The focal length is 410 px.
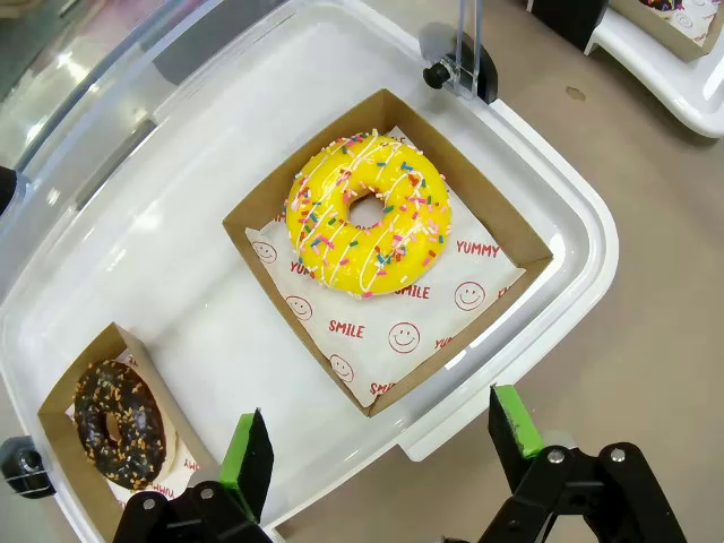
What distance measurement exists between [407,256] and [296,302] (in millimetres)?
80

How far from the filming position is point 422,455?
20.4 cm

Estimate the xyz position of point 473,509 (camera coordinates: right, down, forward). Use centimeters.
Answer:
(7.0, 14.5, 22.0)

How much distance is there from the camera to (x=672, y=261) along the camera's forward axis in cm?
22.0

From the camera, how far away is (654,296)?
0.720 ft

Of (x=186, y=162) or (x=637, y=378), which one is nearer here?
(x=637, y=378)

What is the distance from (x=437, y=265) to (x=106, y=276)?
0.818 feet

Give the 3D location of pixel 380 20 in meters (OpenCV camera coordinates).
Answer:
(0.014, -0.181, 0.251)

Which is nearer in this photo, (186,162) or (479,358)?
(479,358)

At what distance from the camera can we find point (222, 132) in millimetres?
281

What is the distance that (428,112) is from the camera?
0.833ft

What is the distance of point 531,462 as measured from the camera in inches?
3.69

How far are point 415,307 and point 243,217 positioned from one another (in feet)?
0.38

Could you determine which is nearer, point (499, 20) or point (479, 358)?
point (479, 358)

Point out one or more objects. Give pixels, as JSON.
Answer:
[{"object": "yellow sprinkled donut", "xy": [368, 214]}]

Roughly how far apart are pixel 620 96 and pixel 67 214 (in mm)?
450

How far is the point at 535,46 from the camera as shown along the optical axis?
0.26 metres

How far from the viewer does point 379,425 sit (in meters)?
0.22
